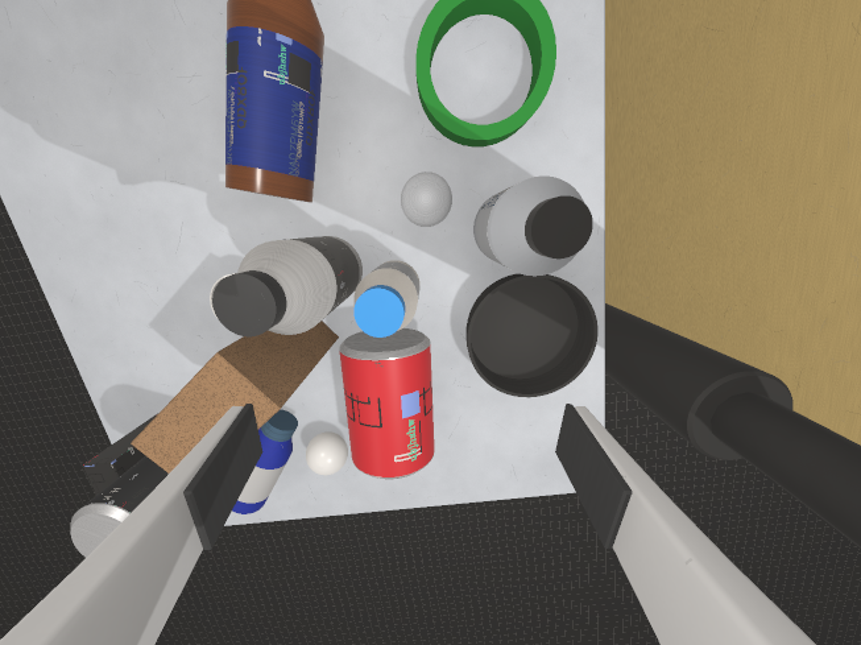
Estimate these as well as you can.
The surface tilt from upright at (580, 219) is 90°.
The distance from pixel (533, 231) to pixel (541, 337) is 16.0 cm.
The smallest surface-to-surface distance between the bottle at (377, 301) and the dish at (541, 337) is 4.6 cm.
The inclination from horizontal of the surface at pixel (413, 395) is 39°.
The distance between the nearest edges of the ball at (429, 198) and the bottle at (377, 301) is 3.2 cm.
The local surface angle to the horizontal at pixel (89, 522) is 0°.
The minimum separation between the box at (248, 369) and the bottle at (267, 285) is 1.2 cm.
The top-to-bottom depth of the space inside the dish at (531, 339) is 2.8 cm.
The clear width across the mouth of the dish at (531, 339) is 9.9 cm.
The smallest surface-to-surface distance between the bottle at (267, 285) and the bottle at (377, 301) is 0.8 cm.
